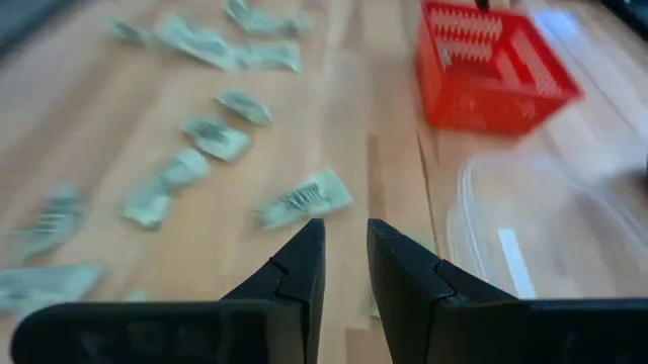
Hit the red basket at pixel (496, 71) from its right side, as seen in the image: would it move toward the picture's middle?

yes

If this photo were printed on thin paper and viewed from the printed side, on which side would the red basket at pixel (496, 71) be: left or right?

right

